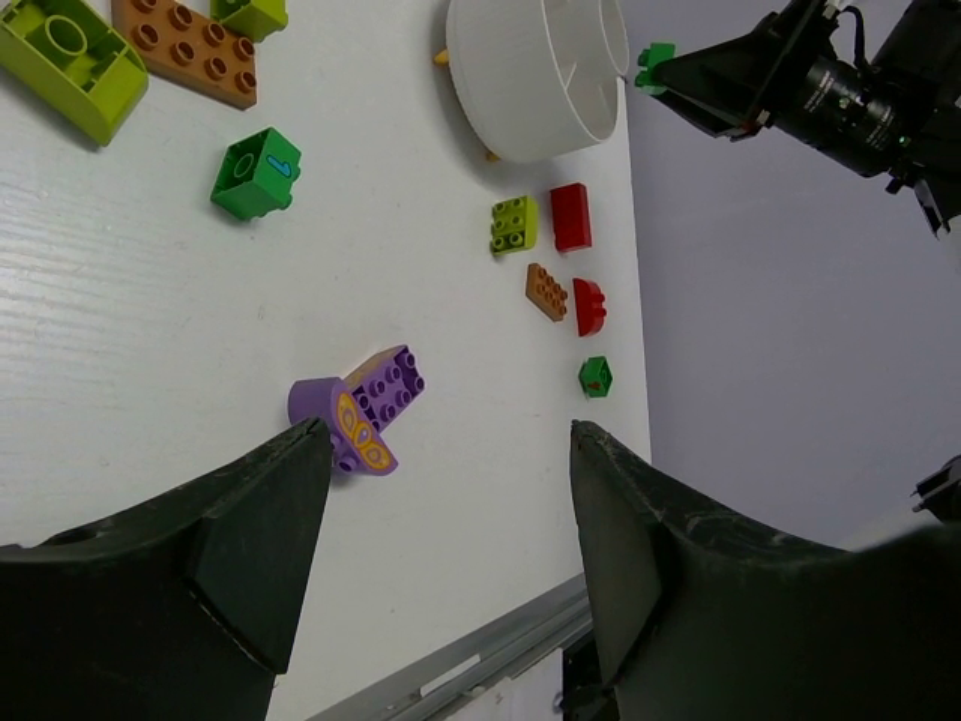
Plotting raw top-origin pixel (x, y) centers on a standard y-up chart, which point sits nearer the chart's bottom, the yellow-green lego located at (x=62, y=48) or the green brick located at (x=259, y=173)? the yellow-green lego
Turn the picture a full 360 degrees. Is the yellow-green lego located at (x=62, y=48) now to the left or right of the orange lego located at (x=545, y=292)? left
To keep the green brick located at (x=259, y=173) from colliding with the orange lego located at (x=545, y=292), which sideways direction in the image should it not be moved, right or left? right
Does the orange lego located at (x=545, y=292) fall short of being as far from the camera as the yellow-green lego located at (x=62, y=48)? no
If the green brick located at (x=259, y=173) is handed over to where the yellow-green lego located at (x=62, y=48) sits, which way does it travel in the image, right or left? left
